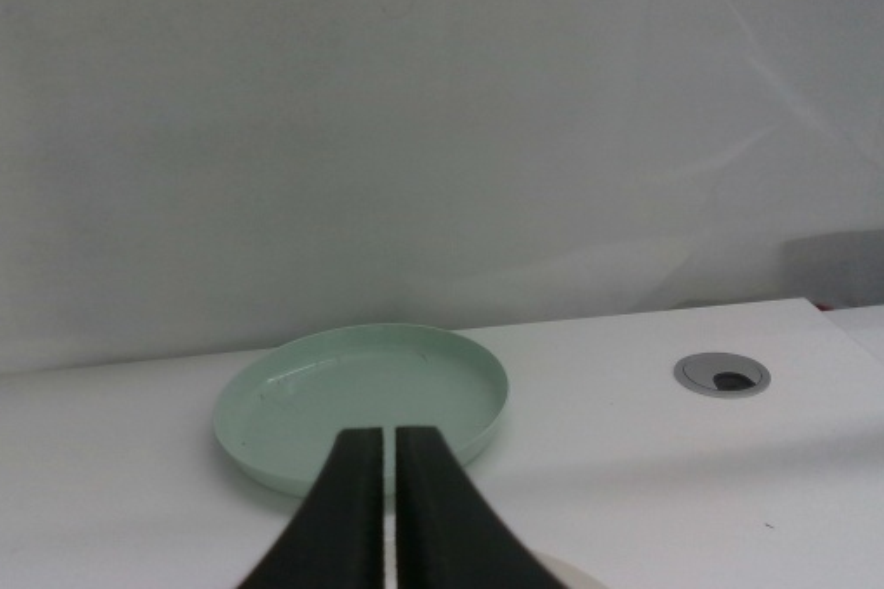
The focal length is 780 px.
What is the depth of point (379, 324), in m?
0.625
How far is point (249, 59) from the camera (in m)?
0.539
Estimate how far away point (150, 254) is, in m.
0.589
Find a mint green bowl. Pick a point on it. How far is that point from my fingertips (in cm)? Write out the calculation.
Where the fingertips would meet: at (399, 492), depth: about 11.9 cm
Mint green bowl: at (376, 374), depth: about 54.7 cm
Ahead = object depth - fingertip depth = 54.7 - 11.9 = 42.8 cm
Right of the fingertips: about 1.0 cm
Down from the fingertips: about 3.4 cm
Total distance = sqrt(ahead^2 + right^2 + down^2) = sqrt(42.8^2 + 1.0^2 + 3.4^2) = 42.9 cm
